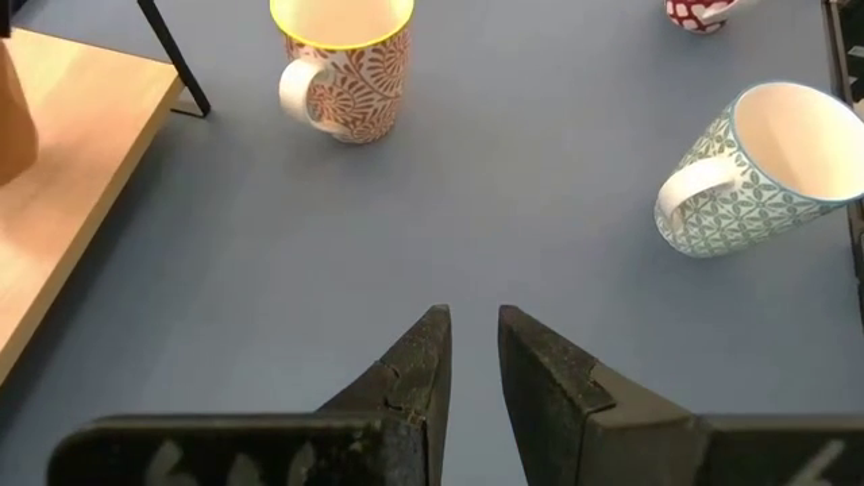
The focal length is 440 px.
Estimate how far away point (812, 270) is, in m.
0.337
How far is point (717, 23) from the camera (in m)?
0.426
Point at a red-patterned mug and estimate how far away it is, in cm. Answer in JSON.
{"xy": [343, 61], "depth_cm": 25.8}
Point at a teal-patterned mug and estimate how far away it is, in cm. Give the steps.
Pixel: (756, 170)
Endpoints: (730, 104), (783, 230)
Size in the image = √((783 − 730)² + (230 − 104)²) = 137 px
True size ≈ 8.1 cm
Depth = focal length × true size / size in the image = 440 × 8.1 / 137 = 26.0 cm
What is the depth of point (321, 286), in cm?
30.2
